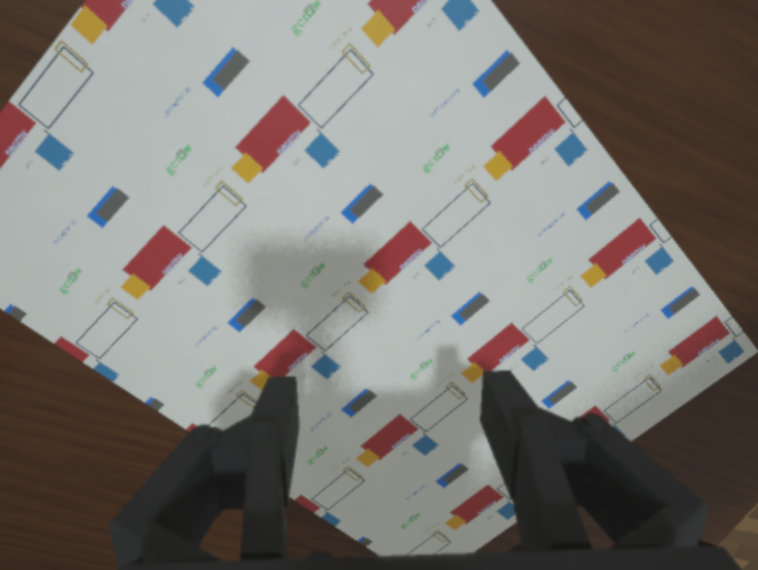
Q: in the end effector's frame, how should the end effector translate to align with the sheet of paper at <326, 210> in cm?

2.1cm to the left / 4.5cm up

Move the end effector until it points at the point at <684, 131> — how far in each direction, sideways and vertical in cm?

11.6cm to the right / 7.4cm up

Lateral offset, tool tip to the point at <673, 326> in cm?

13.4cm to the right

